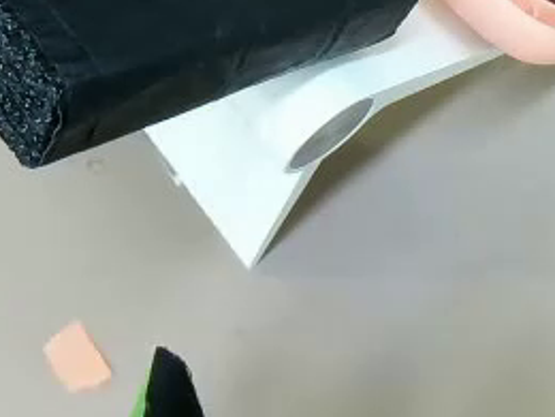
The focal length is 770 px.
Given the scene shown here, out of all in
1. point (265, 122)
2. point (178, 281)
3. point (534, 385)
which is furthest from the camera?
point (178, 281)

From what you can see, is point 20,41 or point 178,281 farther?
point 178,281

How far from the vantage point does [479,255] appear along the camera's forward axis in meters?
0.230

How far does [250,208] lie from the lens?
22.7 centimetres

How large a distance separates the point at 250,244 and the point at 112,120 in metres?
0.133

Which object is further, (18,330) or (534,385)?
(18,330)

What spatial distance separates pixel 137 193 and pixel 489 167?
4.59 inches

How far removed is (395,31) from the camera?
16.8 cm

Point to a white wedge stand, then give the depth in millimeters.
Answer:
(289, 144), 167 millimeters

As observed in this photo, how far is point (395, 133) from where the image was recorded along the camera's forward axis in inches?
9.35

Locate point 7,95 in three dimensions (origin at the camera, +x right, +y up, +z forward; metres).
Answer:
(-0.039, 0.015, 0.105)

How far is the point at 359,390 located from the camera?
23.8cm

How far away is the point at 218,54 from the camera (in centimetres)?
11.6

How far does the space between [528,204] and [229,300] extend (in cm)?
10.0

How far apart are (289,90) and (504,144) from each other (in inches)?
3.69

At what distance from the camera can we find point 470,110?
232 millimetres

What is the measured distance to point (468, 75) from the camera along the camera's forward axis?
0.763 ft

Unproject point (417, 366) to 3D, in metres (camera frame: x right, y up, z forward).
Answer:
(0.043, -0.050, 0.234)
